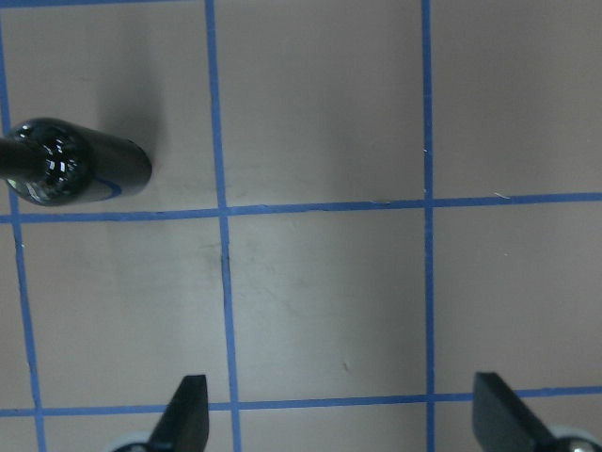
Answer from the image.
camera range to pixel x=150, y=376 - 52.9 cm
line length pixel x=301, y=53 to pixel x=112, y=228 - 29.8 cm
line length pixel x=142, y=340 to pixel x=498, y=153 - 47.5 cm
